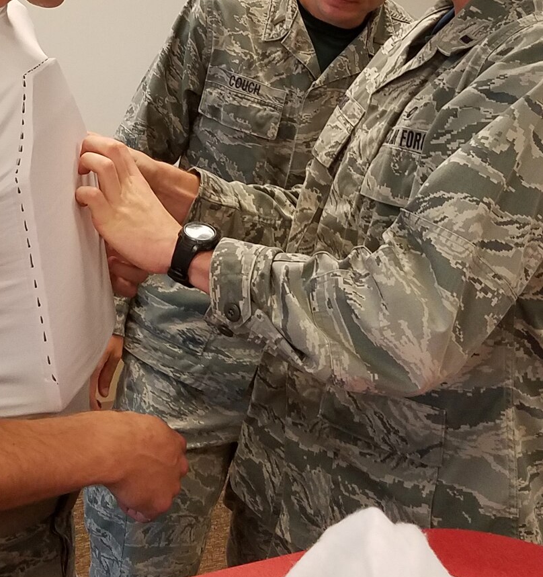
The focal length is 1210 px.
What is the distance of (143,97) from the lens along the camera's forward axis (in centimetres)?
270

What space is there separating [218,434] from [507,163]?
1.22m

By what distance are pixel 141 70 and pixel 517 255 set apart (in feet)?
8.98

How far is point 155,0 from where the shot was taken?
3933mm

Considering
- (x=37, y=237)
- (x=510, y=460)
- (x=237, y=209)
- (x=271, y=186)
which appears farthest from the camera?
(x=271, y=186)

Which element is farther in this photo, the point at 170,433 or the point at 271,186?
the point at 271,186

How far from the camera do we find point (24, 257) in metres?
1.30

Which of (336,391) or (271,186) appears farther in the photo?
(271,186)

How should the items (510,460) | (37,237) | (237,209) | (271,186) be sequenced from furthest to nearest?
(271,186)
(237,209)
(510,460)
(37,237)

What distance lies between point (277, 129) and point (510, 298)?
1.22 m

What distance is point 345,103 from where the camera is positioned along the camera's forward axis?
1.86m

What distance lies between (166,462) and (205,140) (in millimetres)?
1371

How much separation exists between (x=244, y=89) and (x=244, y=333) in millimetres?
1146

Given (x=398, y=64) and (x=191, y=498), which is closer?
(x=398, y=64)

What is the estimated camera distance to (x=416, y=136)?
62.3 inches

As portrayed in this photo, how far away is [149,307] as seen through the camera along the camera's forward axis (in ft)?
8.32

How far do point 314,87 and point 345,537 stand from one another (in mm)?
1820

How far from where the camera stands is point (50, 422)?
1307 millimetres

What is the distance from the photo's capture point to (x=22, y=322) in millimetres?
1314

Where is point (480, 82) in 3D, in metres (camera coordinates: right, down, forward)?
(0.26, -0.25, 1.48)

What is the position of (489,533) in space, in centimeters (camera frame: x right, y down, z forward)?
(27, 31, 155)

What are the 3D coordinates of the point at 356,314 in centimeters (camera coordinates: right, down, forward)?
(10, 3, 141)

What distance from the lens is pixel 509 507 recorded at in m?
1.60
